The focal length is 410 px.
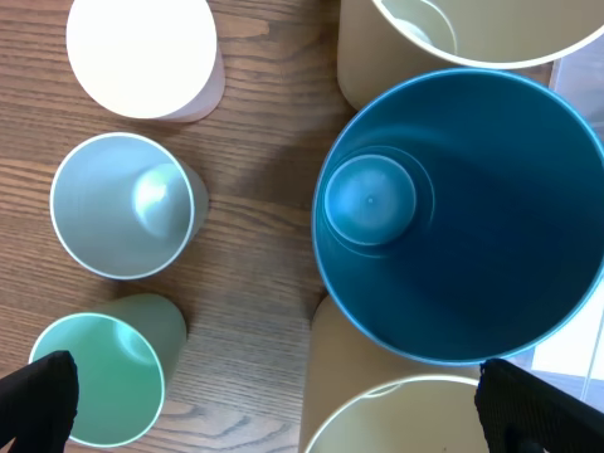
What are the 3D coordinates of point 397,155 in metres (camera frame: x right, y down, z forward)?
(0.061, -0.046, 0.270)

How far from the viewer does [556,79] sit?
0.278 meters

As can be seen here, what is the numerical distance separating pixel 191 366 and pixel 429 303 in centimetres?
19.9

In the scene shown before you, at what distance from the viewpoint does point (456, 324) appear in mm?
155

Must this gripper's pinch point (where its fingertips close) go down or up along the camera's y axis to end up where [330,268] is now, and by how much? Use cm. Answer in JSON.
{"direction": "up", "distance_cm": 1.9}

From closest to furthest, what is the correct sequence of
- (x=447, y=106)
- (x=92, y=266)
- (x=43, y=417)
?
(x=43, y=417), (x=447, y=106), (x=92, y=266)

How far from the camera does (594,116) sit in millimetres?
281

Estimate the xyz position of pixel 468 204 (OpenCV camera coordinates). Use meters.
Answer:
(0.086, -0.011, 0.215)

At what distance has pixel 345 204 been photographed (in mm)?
286

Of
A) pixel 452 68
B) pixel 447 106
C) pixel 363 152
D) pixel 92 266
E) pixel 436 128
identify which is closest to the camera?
pixel 452 68

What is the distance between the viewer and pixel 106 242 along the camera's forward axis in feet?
0.785

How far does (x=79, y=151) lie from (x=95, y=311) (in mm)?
86

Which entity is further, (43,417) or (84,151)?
(84,151)

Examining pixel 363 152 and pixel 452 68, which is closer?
pixel 452 68

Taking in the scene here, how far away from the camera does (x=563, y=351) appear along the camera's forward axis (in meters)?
0.295

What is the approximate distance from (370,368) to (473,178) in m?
0.112

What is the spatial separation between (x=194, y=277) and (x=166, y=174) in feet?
0.252

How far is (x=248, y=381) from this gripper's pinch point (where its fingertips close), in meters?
0.226

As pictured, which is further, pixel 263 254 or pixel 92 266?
pixel 263 254

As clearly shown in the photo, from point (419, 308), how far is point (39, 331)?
284 mm

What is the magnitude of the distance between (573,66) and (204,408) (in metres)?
0.353

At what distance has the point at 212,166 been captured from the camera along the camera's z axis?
28.8 cm

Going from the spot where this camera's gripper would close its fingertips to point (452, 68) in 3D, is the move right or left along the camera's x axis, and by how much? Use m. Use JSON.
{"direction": "right", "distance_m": 0.049}

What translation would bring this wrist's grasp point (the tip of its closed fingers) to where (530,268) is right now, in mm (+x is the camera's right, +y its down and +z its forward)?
(90, -19, 59)

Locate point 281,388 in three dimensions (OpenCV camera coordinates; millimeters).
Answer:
(-16, 121, 303)

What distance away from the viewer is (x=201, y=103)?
228mm

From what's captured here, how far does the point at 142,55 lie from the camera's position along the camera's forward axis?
0.657 ft
